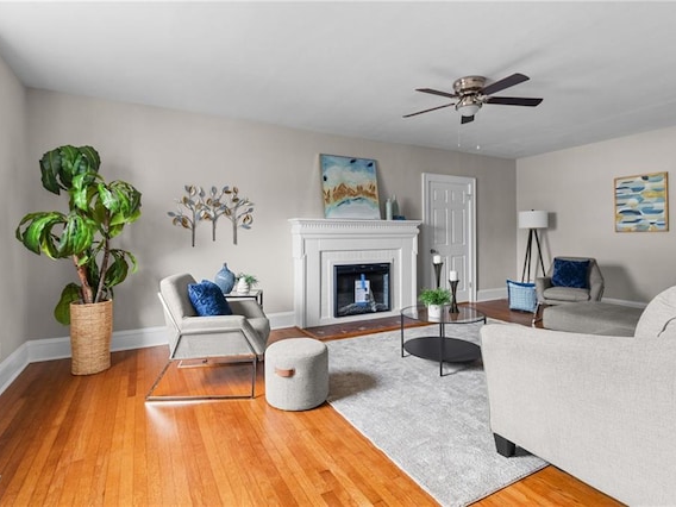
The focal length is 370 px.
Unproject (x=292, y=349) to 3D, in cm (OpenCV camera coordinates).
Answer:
(-32, 66, 255)

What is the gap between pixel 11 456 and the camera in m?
1.95

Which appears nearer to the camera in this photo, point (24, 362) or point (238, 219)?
point (24, 362)

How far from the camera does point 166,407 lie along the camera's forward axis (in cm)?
253

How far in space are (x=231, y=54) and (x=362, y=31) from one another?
103 cm

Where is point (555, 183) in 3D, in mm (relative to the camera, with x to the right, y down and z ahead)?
(3592, -1152, 6201)

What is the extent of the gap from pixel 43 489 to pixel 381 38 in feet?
10.7

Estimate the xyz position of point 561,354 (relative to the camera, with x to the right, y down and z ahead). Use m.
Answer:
(0.92, 0.42, 1.55)

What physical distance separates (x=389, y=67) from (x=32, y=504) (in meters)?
3.51

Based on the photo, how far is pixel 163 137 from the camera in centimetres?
402

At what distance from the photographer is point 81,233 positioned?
285cm

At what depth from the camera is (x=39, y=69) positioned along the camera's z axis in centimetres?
309

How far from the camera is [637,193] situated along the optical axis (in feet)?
17.2

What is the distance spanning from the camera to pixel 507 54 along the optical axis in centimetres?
288

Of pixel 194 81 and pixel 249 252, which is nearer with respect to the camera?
pixel 194 81

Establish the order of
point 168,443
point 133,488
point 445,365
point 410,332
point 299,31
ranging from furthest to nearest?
point 410,332
point 445,365
point 299,31
point 168,443
point 133,488

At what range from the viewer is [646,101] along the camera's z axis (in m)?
3.97

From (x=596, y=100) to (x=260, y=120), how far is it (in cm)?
369

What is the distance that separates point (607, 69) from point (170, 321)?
414 centimetres

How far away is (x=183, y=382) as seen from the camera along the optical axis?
9.74 ft

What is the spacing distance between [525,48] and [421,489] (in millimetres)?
3012

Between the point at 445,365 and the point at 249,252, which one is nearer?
the point at 445,365

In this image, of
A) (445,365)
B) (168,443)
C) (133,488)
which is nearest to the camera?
(133,488)
